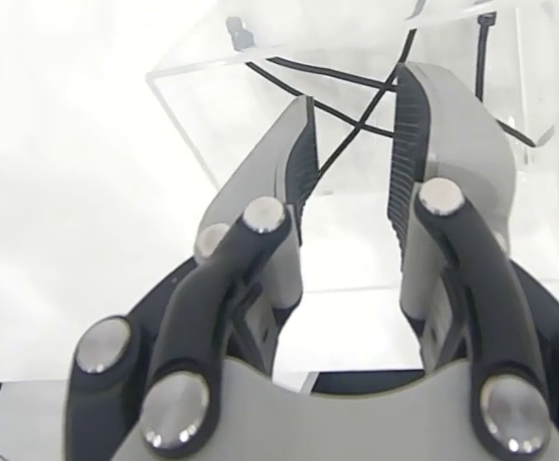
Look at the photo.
Prompt: depth from camera for pixel [267, 449]
(Unit: centimeters) Just the number.
Response: 6.6

Prompt: depth from camera for pixel [363, 361]
(Unit: centimeters) Just the number.
Response: 30.0

Prompt: depth from camera for pixel [188, 78]
(Unit: centimeters) Just the number.
Response: 15.7

